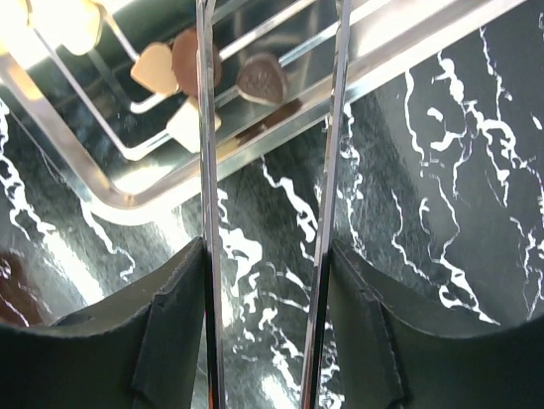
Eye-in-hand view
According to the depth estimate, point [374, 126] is 258 mm from the camera.
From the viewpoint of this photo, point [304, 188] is 274 mm away.
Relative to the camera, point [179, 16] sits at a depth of 234 mm.
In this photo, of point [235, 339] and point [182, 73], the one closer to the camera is point [182, 73].
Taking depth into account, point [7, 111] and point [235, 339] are 237 mm apart.
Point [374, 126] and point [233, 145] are 95 mm apart.
